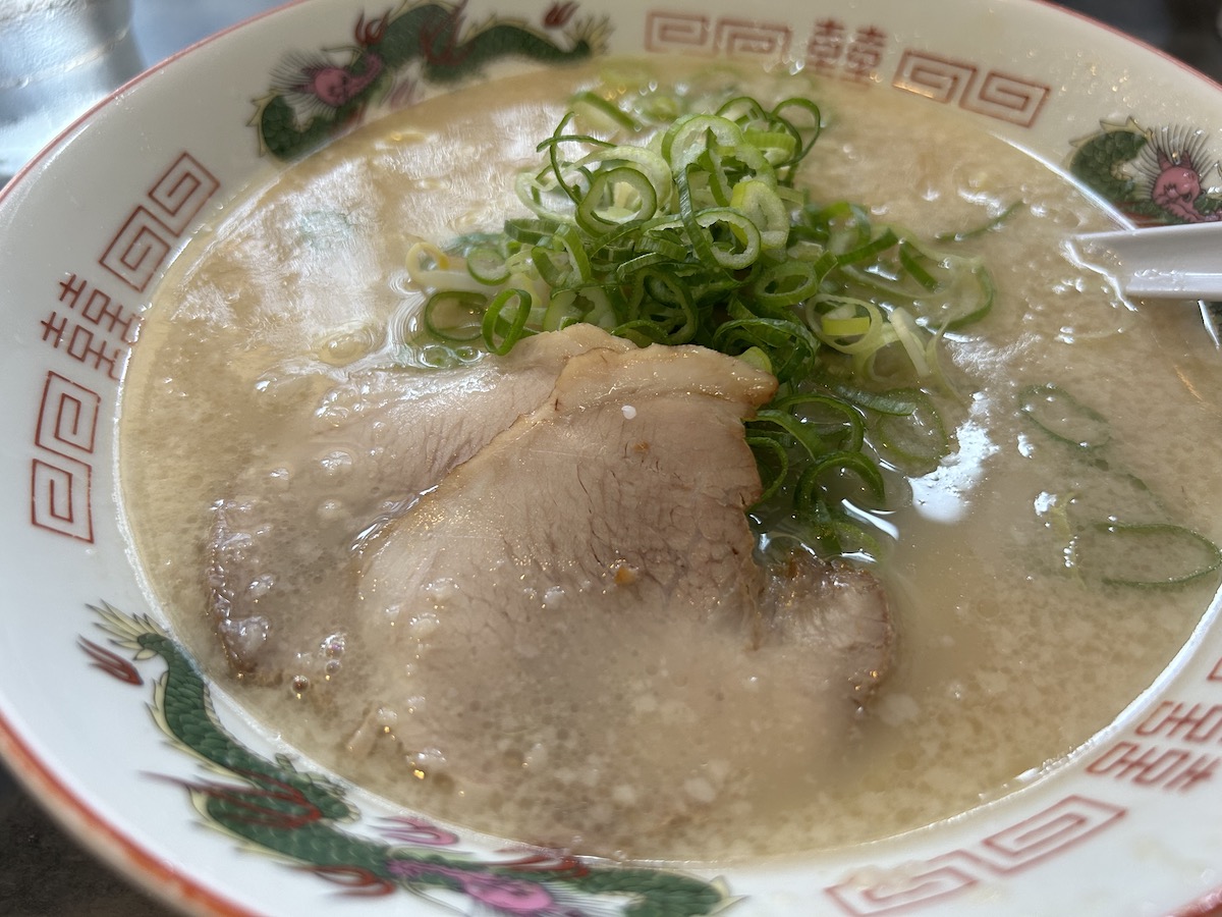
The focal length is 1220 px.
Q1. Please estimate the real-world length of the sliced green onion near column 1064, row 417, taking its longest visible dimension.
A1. about 1.9 centimeters

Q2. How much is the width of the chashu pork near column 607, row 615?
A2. about 6.9 centimeters

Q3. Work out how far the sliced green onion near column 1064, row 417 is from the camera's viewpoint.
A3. about 22.4 centimeters

